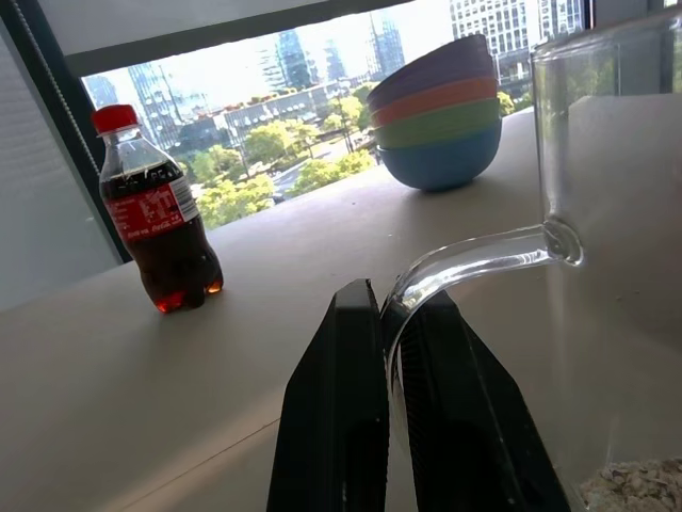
depth of the surface at (199, 286):
322 mm.
dist the surface at (426, 141) to the surface at (111, 120):
264 mm.
depth at the surface at (111, 120):
291 mm.
camera-to-surface at (209, 258) distance:
329 mm.
